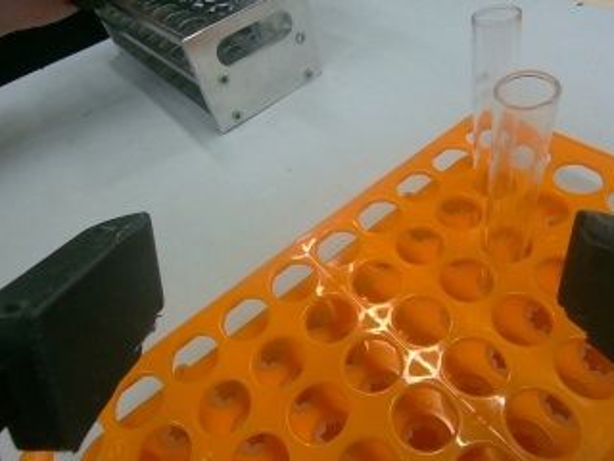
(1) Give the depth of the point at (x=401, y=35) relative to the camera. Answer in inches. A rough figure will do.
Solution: approx. 14 inches
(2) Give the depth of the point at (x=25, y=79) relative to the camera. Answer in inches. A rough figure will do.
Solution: approx. 19 inches
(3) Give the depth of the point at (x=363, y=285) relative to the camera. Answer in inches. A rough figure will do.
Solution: approx. 6 inches
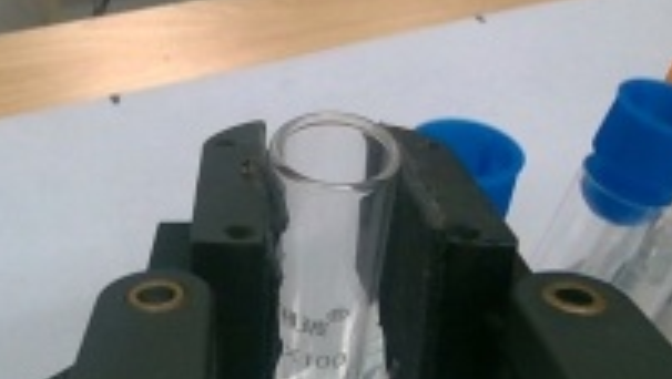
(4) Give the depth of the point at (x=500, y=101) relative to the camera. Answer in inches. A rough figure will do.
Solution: approx. 13 inches
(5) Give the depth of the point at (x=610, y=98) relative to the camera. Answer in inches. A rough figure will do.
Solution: approx. 14 inches
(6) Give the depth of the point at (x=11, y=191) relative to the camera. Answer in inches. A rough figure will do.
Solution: approx. 10 inches
